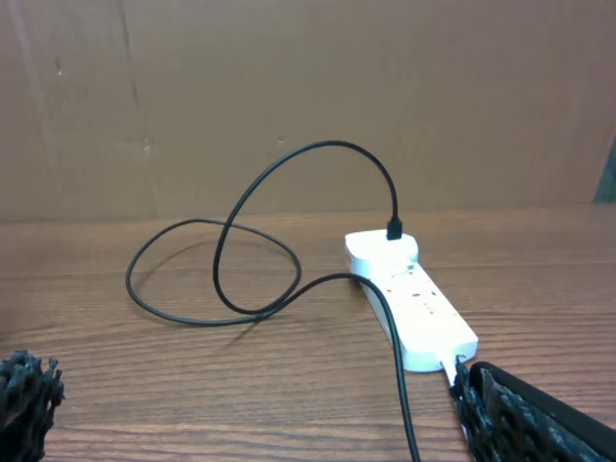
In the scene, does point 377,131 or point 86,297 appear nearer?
point 86,297

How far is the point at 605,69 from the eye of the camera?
57.9cm

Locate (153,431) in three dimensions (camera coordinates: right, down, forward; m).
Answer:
(-0.110, 0.143, 0.285)

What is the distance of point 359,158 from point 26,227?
20.11 inches

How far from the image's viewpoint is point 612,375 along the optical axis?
34.8 cm

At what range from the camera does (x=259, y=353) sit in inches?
14.14

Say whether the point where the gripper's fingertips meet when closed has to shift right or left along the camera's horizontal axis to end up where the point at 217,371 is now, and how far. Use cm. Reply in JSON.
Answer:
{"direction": "left", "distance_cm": 6.5}

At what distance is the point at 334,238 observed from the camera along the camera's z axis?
0.559 meters

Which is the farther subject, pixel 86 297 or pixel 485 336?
pixel 86 297

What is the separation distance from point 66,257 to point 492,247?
53.9cm

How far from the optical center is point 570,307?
1.402 feet

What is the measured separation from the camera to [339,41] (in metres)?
0.536

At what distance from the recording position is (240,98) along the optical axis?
555 mm

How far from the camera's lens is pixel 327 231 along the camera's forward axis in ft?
1.887

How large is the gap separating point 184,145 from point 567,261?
501 mm

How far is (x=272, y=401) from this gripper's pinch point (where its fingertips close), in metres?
0.239

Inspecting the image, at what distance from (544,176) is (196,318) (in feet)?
1.757

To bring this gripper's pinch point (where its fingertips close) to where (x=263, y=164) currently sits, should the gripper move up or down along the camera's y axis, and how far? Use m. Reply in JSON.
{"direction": "up", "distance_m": 0.130}

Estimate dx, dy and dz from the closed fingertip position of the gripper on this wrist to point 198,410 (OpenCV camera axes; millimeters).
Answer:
(-72, 99, 210)

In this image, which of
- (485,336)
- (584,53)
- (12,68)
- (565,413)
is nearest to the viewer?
(565,413)

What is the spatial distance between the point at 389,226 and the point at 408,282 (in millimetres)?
58

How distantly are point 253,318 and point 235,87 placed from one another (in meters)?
0.317

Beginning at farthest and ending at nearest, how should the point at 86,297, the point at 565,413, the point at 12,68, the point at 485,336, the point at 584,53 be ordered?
the point at 584,53
the point at 12,68
the point at 86,297
the point at 485,336
the point at 565,413

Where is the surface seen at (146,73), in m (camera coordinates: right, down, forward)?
(-0.214, -0.209, 0.532)

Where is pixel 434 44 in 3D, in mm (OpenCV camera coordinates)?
(159, -238, 547)

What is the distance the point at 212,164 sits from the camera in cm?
59.3

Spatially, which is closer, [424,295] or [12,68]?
[424,295]
